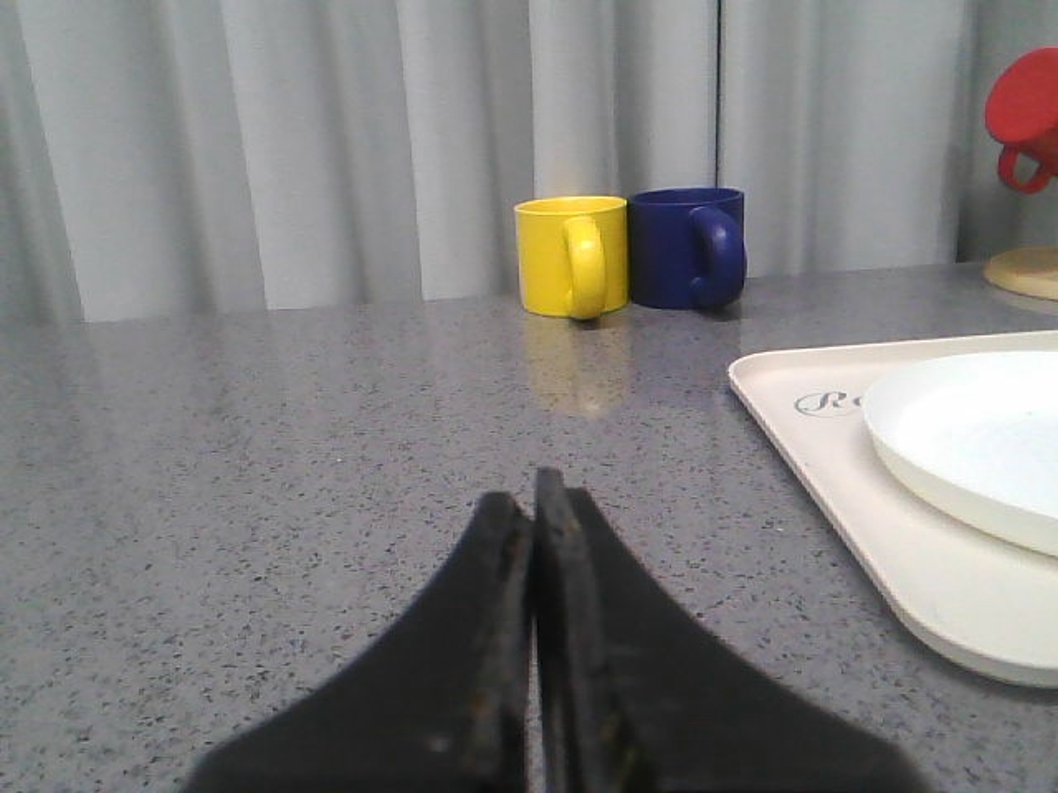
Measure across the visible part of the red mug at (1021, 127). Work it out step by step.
True size: about 9.4 cm
Endpoints: (1021, 56), (1021, 190)
Apparent size = 190 - 56 = 134 px
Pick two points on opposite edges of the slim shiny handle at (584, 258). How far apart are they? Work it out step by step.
True size: about 7.4 cm
Endpoints: (583, 216), (587, 317)
Apparent size = sqrt((587 - 583)^2 + (317 - 216)^2) = 101 px
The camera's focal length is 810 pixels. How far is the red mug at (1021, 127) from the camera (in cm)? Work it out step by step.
Depth = focal length * true size / apparent size = 810 * 9.4 / 134 = 56.8 cm
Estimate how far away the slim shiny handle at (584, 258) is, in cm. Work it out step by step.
Depth = focal length * true size / apparent size = 810 * 7.4 / 101 = 59.3 cm
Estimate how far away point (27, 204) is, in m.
0.689
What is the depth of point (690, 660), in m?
0.073
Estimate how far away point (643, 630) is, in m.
0.078
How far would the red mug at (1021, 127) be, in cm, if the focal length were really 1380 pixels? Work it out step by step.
Depth = focal length * true size / apparent size = 1380 * 9.4 / 134 = 96.8 cm
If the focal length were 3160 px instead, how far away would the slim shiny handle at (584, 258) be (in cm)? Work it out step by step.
Depth = focal length * true size / apparent size = 3160 * 7.4 / 101 = 231.5 cm
